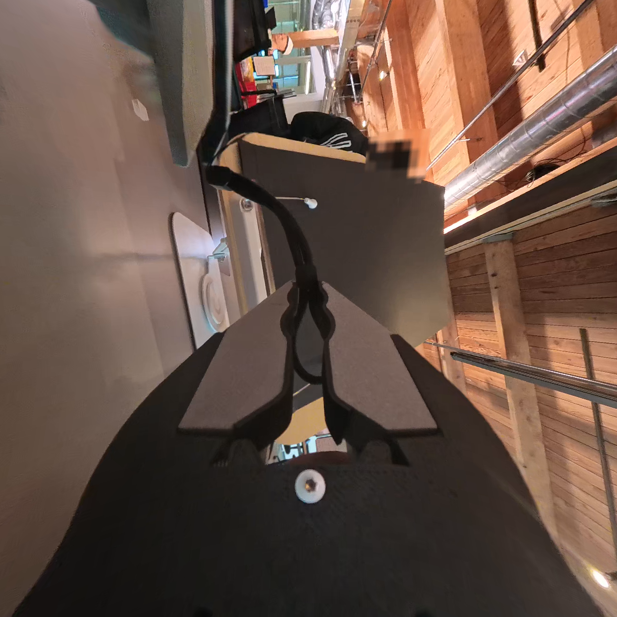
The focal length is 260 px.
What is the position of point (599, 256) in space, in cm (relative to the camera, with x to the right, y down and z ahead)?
(241.4, -43.3, 214.5)

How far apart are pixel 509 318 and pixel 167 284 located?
3587 mm

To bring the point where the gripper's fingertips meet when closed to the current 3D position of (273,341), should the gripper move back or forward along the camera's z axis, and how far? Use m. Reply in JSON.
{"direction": "back", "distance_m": 0.061}

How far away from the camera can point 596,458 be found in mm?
2430

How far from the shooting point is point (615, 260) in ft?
6.73

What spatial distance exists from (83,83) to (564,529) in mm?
4781

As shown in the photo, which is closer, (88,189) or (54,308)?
(54,308)

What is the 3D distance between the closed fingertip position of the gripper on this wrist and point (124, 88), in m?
0.26

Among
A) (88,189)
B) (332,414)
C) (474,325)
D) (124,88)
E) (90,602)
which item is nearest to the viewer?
(90,602)

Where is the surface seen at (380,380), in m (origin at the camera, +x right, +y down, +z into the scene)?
(0.021, 0.021, 0.077)

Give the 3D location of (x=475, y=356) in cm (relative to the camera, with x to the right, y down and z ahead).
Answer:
(209.8, 60.1, 325.9)

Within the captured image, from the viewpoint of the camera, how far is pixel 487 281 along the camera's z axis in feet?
11.06

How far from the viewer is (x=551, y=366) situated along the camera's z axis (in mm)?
2703

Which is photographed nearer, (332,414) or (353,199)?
(332,414)

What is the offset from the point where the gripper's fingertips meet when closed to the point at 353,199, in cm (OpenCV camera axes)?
(6.0, -12.9, 18.8)

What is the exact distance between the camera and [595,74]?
1371 mm

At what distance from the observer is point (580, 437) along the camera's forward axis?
8.357 feet

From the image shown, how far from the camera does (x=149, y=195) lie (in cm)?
25.0

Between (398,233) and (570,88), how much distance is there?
209.3cm

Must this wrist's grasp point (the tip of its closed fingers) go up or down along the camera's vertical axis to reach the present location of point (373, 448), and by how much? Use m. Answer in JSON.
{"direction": "down", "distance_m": 0.046}

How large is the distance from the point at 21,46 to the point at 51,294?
0.13m

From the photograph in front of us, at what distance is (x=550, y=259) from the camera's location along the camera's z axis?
2531mm

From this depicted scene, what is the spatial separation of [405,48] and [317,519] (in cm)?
607.5

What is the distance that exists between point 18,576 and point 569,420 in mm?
3881

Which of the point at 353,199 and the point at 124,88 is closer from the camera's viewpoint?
the point at 124,88

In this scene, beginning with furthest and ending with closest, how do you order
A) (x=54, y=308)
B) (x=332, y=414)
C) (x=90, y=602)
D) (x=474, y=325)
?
1. (x=474, y=325)
2. (x=54, y=308)
3. (x=332, y=414)
4. (x=90, y=602)

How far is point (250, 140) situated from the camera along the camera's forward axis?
0.840ft
